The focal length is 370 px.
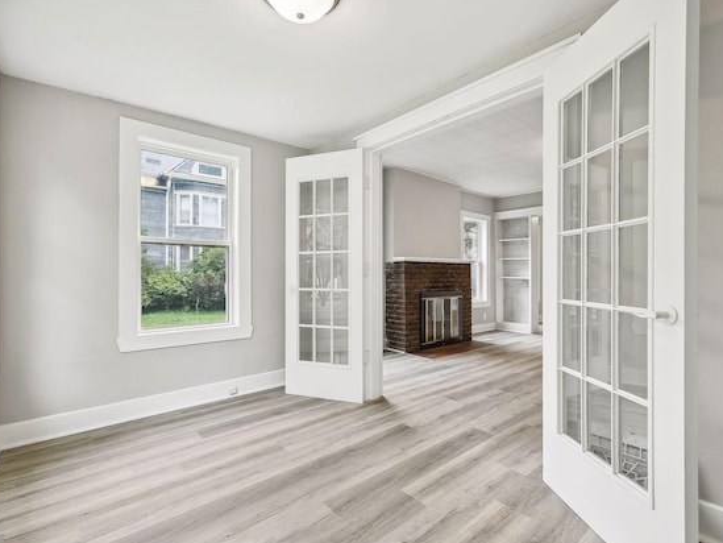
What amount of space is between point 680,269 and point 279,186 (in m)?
3.28

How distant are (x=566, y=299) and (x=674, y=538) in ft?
3.08

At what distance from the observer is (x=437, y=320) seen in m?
5.85

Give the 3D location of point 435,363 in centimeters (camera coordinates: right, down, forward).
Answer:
(94, 117, 473)

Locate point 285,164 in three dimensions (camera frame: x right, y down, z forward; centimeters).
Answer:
(-77, -109, 379)

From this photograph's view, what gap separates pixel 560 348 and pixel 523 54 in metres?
1.67

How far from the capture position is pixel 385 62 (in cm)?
237

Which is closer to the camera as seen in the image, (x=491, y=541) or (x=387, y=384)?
(x=491, y=541)

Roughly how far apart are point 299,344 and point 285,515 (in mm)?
1841

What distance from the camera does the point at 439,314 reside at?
5886mm

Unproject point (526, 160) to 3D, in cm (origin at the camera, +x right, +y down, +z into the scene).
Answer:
(216, -146, 490)

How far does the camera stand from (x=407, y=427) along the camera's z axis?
2723 mm

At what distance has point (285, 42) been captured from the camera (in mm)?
2156

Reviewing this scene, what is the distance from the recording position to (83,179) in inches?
107

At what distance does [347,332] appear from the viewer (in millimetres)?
3335

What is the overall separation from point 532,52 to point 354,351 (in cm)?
247

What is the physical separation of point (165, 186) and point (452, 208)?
14.8 feet

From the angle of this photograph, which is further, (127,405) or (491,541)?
(127,405)

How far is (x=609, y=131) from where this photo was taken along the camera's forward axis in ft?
5.13

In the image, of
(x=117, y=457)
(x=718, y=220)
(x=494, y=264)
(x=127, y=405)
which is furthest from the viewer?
(x=494, y=264)

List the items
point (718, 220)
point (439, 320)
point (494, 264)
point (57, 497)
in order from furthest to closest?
point (494, 264) → point (439, 320) → point (57, 497) → point (718, 220)

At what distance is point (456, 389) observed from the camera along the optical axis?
3642 millimetres

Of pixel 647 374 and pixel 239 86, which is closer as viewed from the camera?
pixel 647 374
